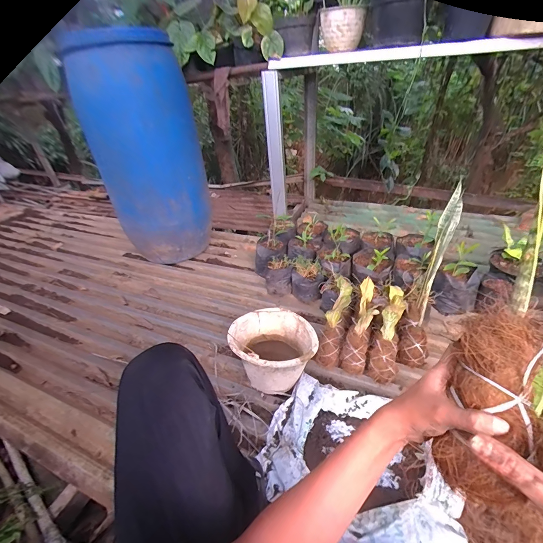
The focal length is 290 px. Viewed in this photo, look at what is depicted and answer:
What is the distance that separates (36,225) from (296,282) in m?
1.94

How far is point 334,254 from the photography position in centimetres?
116.9

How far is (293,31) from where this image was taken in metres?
1.12

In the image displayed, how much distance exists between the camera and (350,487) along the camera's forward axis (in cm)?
33.6

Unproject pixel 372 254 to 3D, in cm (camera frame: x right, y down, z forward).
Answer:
(40.3, -6.7, 117.4)

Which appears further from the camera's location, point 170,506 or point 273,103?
point 273,103

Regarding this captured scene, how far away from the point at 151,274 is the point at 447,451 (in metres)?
1.36

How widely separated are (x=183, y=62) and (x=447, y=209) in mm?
1175

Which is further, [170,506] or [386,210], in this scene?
[386,210]

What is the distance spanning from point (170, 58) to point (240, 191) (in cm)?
110.1

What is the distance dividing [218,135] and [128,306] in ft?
4.88

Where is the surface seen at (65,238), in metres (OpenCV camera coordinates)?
(-1.223, -0.195, 1.746)

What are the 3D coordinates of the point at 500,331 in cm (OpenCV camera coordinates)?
(22.9, 6.0, 29.4)

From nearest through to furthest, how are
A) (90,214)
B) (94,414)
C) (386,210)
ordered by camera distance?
(94,414), (386,210), (90,214)

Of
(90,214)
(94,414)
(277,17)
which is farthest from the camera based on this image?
(90,214)

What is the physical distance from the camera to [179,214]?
1.35 m

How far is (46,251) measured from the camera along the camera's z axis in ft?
5.51

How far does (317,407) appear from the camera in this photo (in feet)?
2.52

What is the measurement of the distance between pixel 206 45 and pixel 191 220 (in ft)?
2.35

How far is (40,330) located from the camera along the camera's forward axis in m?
1.16

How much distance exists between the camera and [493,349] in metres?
0.29

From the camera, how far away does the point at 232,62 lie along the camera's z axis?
1307mm

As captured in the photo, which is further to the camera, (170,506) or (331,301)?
(331,301)
